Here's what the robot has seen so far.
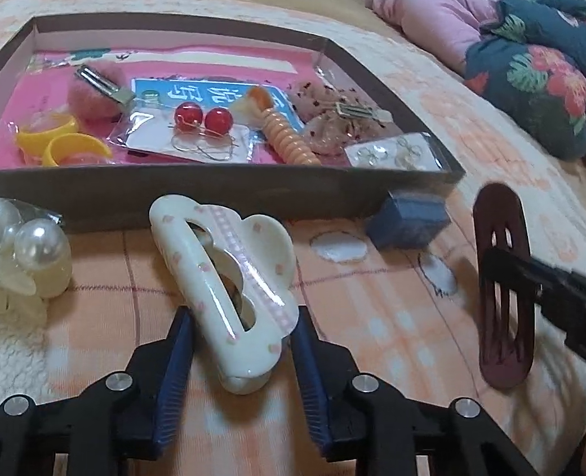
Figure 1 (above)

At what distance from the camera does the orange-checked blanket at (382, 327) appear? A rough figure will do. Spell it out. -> six inches
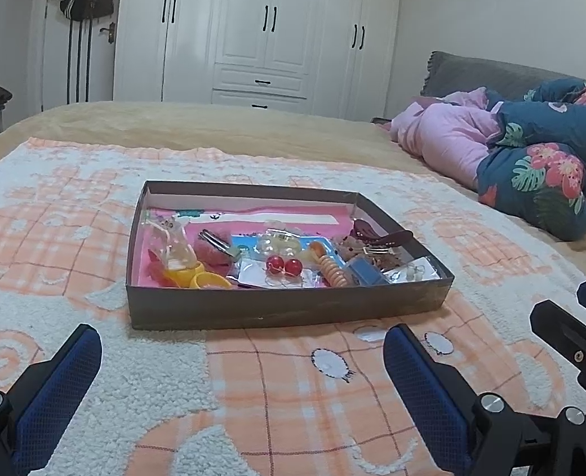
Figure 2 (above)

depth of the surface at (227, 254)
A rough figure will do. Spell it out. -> twelve inches
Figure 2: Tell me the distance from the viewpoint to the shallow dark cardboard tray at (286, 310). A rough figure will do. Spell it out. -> ten inches
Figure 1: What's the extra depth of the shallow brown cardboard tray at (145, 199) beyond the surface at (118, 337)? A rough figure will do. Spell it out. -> one inch
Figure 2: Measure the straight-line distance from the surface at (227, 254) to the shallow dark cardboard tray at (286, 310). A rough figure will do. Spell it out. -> three inches
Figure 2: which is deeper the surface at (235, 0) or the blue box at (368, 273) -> the surface at (235, 0)
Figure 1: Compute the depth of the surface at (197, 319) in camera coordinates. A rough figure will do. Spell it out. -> four inches
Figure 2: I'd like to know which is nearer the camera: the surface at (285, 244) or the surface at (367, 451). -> the surface at (367, 451)
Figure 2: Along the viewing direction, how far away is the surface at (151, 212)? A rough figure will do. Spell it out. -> sixteen inches
